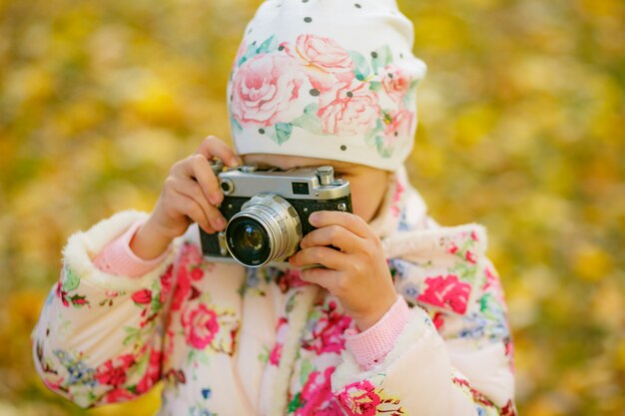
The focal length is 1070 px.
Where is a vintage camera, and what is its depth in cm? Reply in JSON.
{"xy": [270, 210], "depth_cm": 87.9}
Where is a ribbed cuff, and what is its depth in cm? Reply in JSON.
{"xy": [126, 256], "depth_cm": 98.2}
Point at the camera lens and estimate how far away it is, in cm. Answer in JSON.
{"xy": [264, 230], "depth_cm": 86.8}
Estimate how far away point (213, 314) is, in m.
1.00
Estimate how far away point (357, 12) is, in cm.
95.1
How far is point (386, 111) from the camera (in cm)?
95.6
